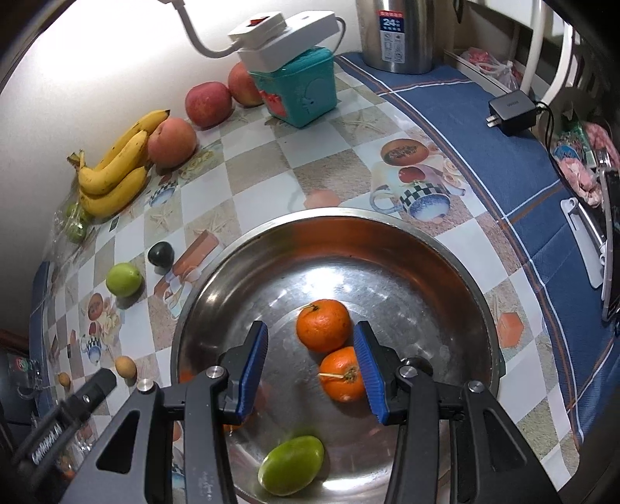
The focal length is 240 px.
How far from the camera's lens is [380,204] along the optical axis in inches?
7.71

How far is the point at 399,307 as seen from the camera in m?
0.167

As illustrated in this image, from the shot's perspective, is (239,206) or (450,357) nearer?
(450,357)

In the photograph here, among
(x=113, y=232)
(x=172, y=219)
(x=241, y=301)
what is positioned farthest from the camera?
(x=113, y=232)

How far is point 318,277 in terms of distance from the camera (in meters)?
0.187

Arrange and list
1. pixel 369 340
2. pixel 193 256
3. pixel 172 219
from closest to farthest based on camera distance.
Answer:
pixel 369 340 < pixel 193 256 < pixel 172 219

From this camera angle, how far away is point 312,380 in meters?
0.164

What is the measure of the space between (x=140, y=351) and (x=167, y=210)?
0.171 m

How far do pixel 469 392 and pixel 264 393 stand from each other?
0.151 meters

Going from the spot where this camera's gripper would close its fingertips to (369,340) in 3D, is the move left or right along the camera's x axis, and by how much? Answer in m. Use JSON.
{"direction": "right", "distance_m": 0.026}

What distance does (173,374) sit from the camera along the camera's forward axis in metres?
0.152

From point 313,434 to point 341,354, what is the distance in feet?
0.248

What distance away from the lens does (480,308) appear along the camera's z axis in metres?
0.124

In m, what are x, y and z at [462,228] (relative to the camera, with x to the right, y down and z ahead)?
(0.135, -0.033, 0.175)

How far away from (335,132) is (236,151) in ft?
0.401

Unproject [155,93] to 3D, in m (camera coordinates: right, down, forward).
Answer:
(-0.264, -0.299, 0.262)

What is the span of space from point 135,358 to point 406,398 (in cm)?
27.1

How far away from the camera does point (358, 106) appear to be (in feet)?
0.818

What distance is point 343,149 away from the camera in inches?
8.89

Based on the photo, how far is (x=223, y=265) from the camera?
0.174 m

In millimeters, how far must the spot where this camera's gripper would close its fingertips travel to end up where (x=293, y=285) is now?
65

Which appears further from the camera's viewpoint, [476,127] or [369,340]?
[476,127]

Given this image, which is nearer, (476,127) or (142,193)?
(476,127)

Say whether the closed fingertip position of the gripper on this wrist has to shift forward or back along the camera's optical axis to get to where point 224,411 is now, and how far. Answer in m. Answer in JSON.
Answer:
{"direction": "back", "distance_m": 0.067}

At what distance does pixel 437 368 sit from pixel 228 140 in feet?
1.123

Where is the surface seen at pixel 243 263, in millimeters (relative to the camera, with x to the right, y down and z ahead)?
(-51, -2, 180)

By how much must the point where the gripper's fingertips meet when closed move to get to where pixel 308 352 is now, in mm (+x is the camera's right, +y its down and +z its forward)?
(-2, 28, 42)
